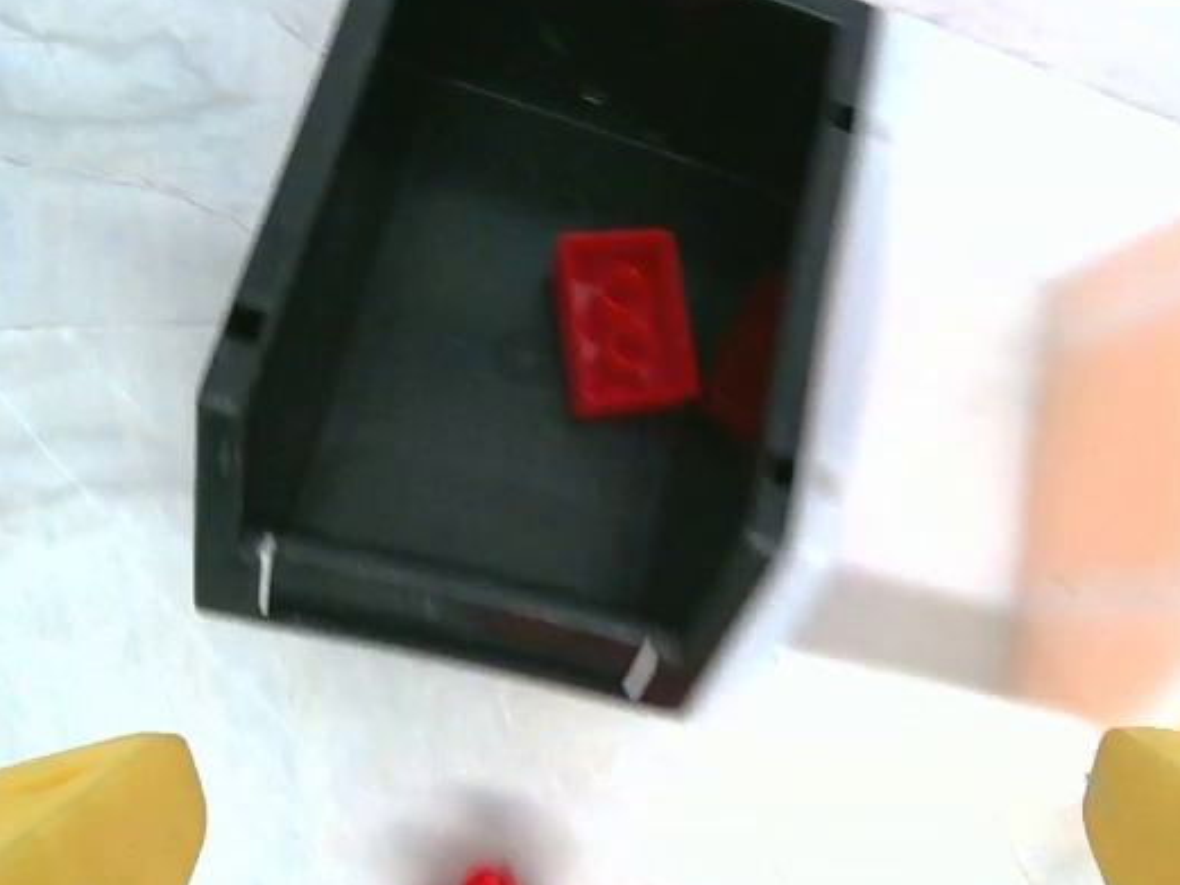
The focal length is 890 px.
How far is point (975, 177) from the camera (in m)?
0.272
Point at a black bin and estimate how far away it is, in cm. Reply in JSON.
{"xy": [549, 66], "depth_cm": 24.4}
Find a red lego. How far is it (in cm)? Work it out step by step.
Location: (619, 281)
Edge pixels: (614, 232), (636, 410)
Size in pixels = √((636 - 614)² + (410 - 232)²) = 179 px
True size ≈ 5.1 cm
Depth = focal length × true size / size in pixels = 890 × 5.1 / 179 = 25.4 cm
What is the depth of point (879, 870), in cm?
25.9
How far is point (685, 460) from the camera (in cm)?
26.5
